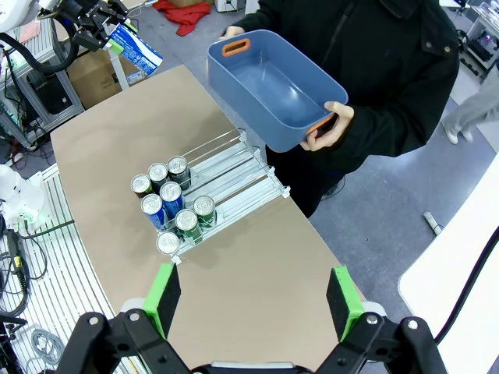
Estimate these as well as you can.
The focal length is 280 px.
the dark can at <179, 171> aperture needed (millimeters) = 52
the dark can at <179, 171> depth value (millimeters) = 689
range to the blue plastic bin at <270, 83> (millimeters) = 646
